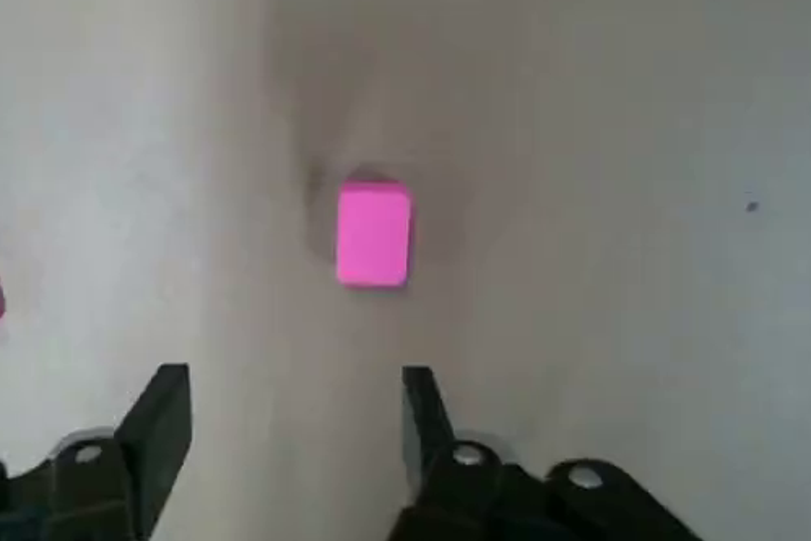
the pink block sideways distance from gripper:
2.1 cm to the right.
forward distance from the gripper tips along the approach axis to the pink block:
5.7 cm.
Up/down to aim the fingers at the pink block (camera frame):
Up.
